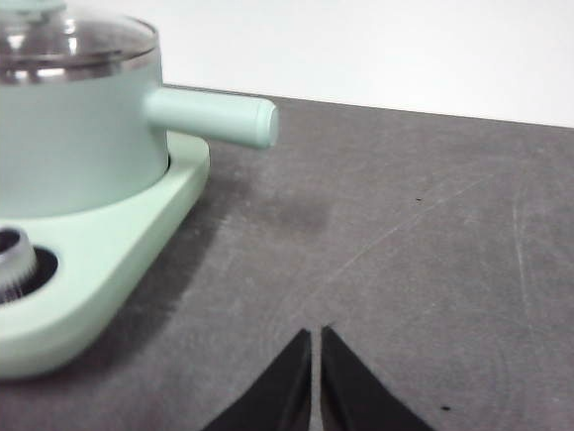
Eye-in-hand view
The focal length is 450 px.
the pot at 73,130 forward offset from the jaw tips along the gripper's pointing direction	6.2 in.
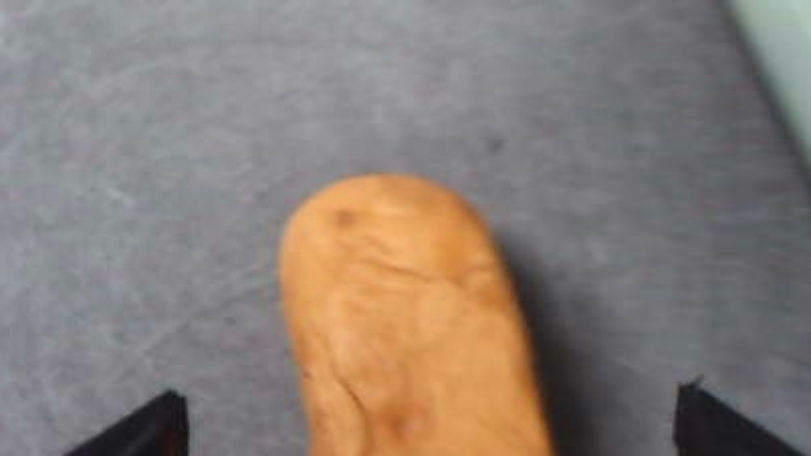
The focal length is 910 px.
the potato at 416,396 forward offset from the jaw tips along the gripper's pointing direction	1.7 in.
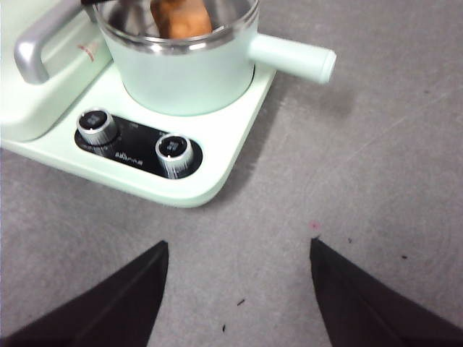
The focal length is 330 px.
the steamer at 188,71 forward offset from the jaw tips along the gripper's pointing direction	8.2 in.
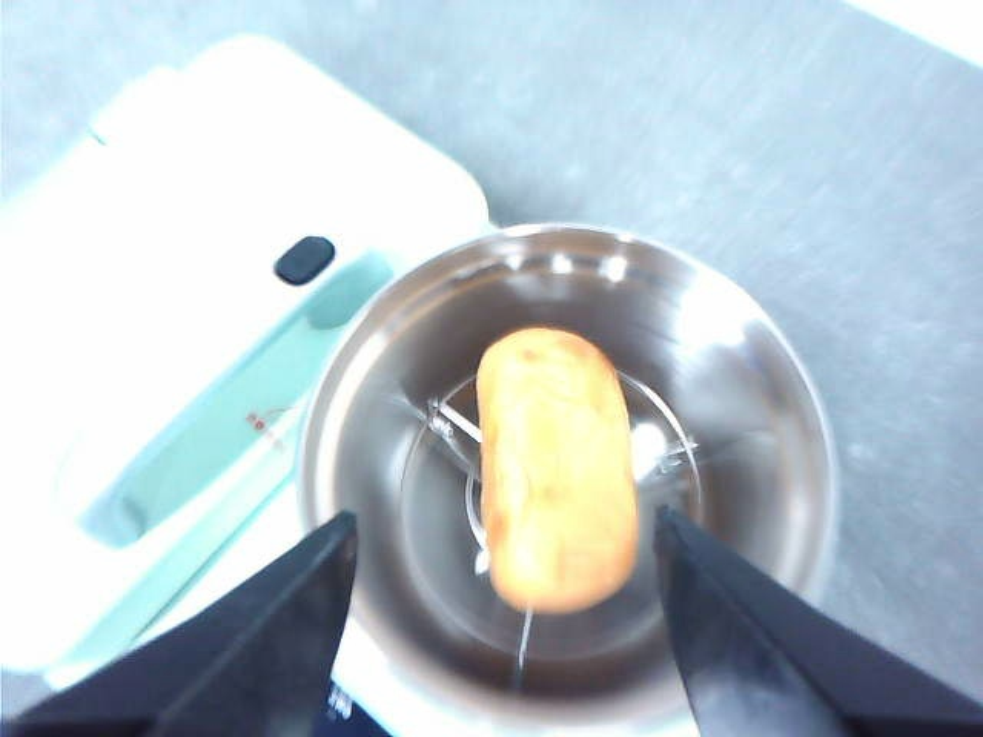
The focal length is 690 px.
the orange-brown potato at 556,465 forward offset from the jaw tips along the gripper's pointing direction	3.0 in.
